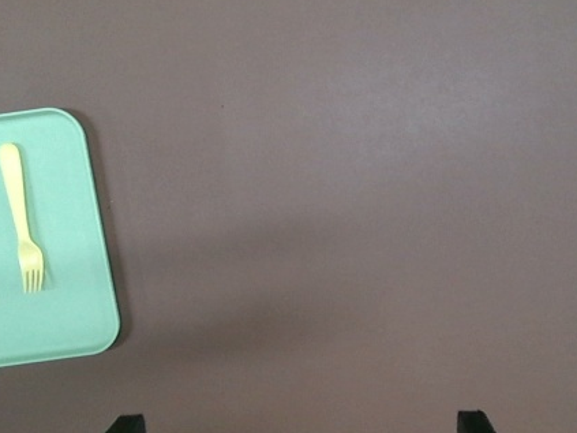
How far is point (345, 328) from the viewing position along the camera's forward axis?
1.890 feet

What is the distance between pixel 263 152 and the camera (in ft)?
1.849

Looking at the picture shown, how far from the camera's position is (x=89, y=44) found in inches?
22.33

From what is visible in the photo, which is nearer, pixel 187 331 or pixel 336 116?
pixel 336 116

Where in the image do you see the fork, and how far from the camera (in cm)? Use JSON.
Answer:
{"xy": [21, 217], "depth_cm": 58.7}

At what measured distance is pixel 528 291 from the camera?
0.555m

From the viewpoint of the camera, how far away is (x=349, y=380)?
0.582m

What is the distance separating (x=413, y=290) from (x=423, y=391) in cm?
11.7

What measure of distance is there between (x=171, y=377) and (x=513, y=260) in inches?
15.74

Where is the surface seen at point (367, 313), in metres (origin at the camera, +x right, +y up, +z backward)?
(0.087, -0.106, -0.572)

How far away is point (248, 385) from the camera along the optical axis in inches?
23.31

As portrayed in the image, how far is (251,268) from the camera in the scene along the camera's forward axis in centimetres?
57.8

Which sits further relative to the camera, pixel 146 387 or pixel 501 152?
pixel 146 387

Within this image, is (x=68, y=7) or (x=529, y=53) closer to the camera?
(x=529, y=53)

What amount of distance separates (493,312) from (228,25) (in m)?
0.415

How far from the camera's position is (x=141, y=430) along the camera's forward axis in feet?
0.494

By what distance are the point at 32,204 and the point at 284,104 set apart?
0.289 m

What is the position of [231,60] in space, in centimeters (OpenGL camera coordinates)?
(-5.8, 16.1, -55.7)
